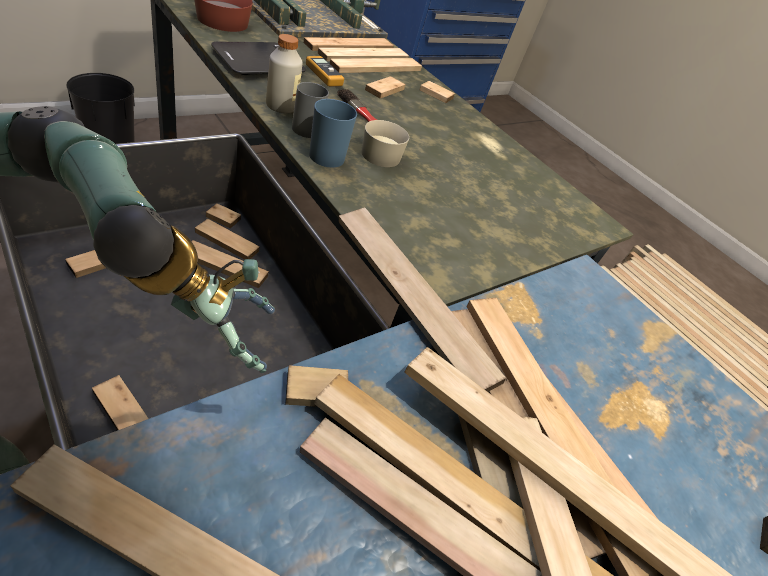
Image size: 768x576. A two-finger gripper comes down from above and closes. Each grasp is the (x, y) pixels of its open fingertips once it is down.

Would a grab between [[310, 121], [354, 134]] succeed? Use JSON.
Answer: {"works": true}

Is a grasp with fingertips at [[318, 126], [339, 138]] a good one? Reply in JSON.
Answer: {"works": false, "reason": "finger_hits_object"}

